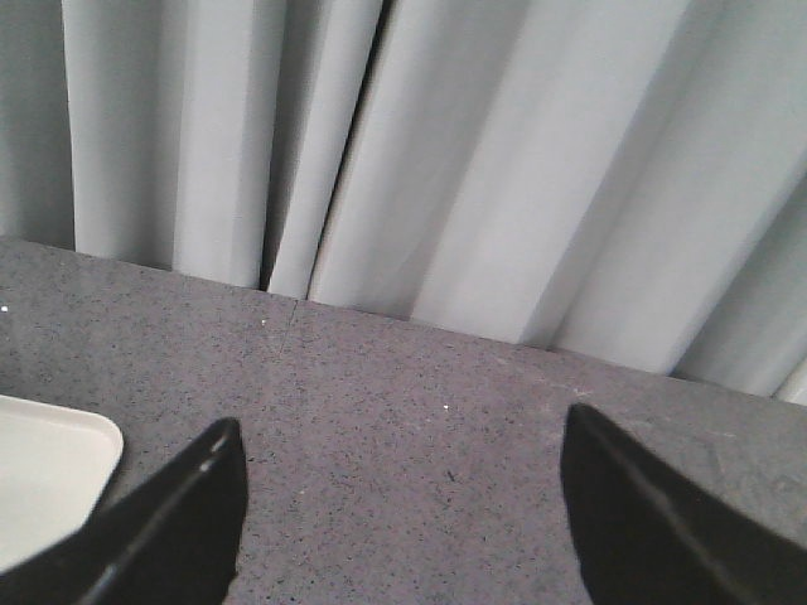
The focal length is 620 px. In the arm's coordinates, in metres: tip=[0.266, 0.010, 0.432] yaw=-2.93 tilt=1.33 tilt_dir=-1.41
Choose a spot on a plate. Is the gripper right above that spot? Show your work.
Plate: pixel (44, 466)
Going straight down, the gripper lands: below the image
Gap right in the image: about -0.204 m
Gap up in the image: about 0.212 m
Image right, in the arm's axes = (cos(yaw), sin(yaw)) = (cos(-2.93), sin(-2.93)) = (-0.978, -0.210)
Image up, in the arm's axes = (-sin(yaw), cos(yaw)) = (0.210, -0.978)
Move = gap right * image right + gap up * image up = -0.204 * (-0.978, -0.210) + 0.212 * (0.210, -0.978) = (0.244, -0.164) m
Target = tip + move = (0.266, 0.010) + (0.244, -0.164) = (0.510, -0.154) m
Distance to move = sqrt(0.244^2 + (-0.164)^2) = 0.294 m
Lined up (within 0.02 m)? 0.294 >= 0.02, so no
